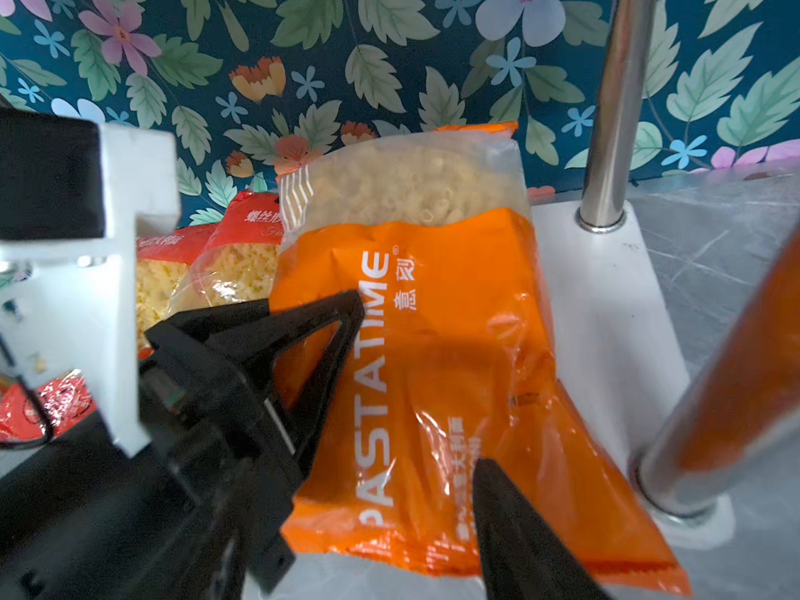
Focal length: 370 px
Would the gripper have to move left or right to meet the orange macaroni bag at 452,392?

Right.

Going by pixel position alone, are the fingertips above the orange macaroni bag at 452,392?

No.

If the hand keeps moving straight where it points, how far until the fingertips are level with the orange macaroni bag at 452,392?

Roughly 60 mm.

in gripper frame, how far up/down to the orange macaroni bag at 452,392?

33 mm down.

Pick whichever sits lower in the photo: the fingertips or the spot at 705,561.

The spot at 705,561.

